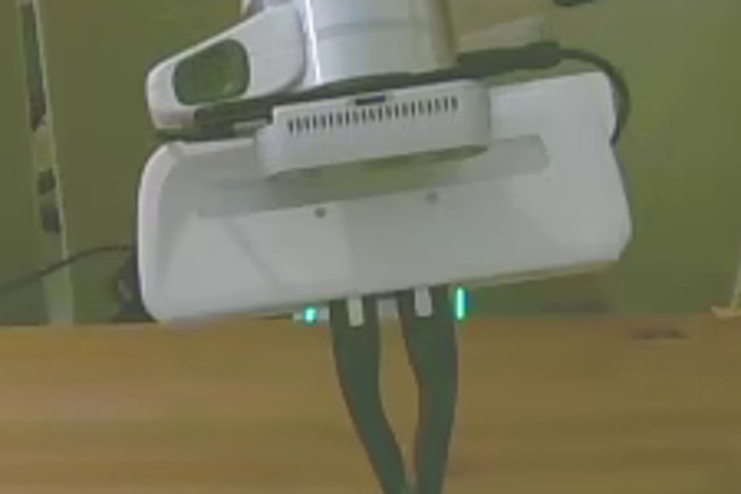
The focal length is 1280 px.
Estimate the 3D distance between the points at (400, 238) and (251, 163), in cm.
6.8
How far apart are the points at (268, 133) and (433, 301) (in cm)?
9.5
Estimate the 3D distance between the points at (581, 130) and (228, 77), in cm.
14.2
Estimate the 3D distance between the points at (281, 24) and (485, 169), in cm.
10.0
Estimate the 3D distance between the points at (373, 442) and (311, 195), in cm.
10.3
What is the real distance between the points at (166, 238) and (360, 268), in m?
0.080
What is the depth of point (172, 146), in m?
0.517
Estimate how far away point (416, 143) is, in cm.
51.7
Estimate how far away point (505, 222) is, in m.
0.509
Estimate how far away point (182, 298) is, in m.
0.522
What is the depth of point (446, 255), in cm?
51.1
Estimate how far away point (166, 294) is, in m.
0.522
